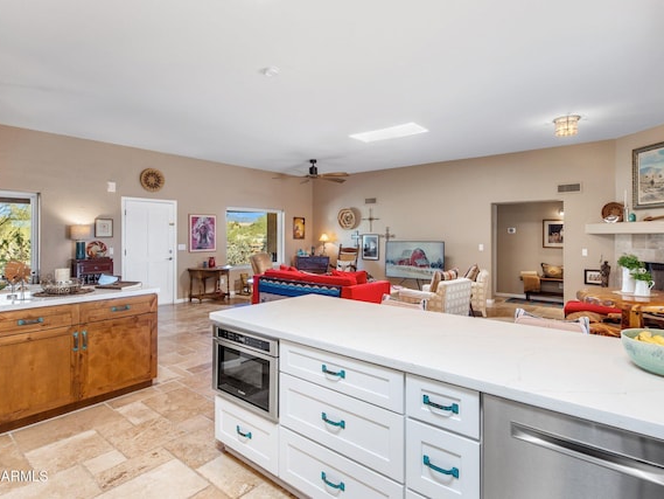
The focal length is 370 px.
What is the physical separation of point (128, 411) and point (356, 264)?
6.88 metres

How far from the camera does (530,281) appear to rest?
796cm

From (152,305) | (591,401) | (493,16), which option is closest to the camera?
(591,401)

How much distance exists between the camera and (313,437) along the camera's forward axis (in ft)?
5.81

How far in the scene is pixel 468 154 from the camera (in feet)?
23.2

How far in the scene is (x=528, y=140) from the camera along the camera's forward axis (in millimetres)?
6012

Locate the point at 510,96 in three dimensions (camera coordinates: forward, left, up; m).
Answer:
(4.11, -1.99, 1.70)

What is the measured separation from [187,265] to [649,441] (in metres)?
7.67

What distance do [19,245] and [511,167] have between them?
840 centimetres

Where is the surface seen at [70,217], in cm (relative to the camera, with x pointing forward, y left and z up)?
(601, 418, 50)

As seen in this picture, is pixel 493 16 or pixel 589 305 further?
pixel 589 305

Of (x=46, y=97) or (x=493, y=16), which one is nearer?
(x=493, y=16)

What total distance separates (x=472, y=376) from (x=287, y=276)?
467cm

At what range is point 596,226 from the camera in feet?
19.3

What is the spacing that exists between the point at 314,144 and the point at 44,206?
4.27m

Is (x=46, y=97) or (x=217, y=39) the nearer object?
(x=217, y=39)

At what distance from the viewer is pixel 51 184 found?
579cm

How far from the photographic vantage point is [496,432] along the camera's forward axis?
48.3 inches

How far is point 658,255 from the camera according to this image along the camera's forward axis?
5.18 metres

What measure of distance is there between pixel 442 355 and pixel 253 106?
13.1 ft

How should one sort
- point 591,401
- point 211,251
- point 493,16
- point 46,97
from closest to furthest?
point 591,401
point 493,16
point 46,97
point 211,251

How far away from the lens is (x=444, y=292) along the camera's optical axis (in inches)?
203

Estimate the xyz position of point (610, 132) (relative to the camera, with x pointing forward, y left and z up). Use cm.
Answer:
(555, -421, 176)
